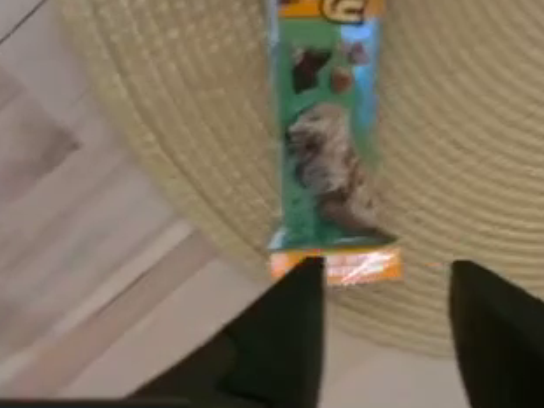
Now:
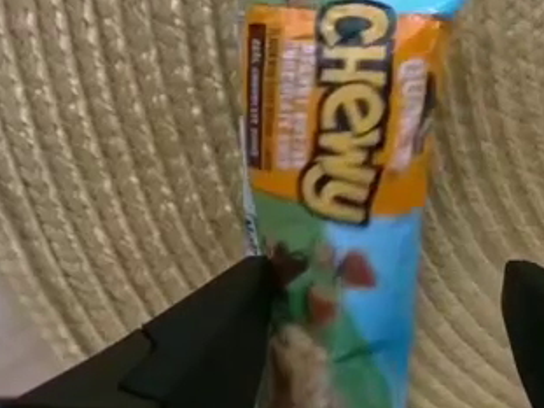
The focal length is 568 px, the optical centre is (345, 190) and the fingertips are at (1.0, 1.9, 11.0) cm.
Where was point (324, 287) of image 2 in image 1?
[344, 65]
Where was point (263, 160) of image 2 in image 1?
out of view
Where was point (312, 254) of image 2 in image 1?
[333, 47]
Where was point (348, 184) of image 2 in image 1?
[352, 0]
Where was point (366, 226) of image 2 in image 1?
[362, 25]
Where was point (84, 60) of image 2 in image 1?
out of view
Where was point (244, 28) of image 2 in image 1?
out of view
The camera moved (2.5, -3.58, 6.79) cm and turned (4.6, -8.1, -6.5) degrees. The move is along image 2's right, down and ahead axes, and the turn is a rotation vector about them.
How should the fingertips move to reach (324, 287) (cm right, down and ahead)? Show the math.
Match in image 1: (344, 65)
Lens distortion: small
Corrected for the turn = (344, 65) rotated by (-4.6, 8.1, 6.5) degrees = (436, 116)
Shift in y = 116 − 287 = -171 px
Pixels from centre = 116 − 190 = -74 px
Depth = (focal length × move down − pixels from centre × move ahead) ÷ shift = (568 × (-3.58) − (-74) × 6.79) ÷ (-171) = (-2033.44 − (-502.46)) ÷ (-171) = -1530.98 ÷ (-171) = 9.0 cm
Right of the camera = (x − centre x) × depth ÷ focal length = (324 − 345) × 9.0 ÷ 568 = -0.3 cm
Down from the camera = (y − centre y) × depth ÷ focal length = (287 − 190) × 9.0 ÷ 568 = 1.5 cm
Offset = (right, down, depth) − fingertips = (-0.3, 1.5, 9.0) − (1.0, 1.9, 11.0) = (-1.3, -0.4, -2.0) cm
Is that point where the fingertips would close? maybe
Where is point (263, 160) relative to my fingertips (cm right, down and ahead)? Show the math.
Match in image 1: out of view, so can't triangulate
Depth ≈ 9.3 cm
Right of the camera = (x − centre x) × depth ÷ focal length = (263 − 345) × 9.3 ÷ 568 = -1.3 cm
Down from the camera = (y − centre y) × depth ÷ focal length = (160 − 190) × 9.3 ÷ 568 = -0.5 cm
Offset = (right, down, depth) − fingertips = (-1.3, -0.5, 9.3) − (1.0, 1.9, 11.0) = (-2.3, -2.4, -1.7) cm
Is that point where the fingertips would close? no
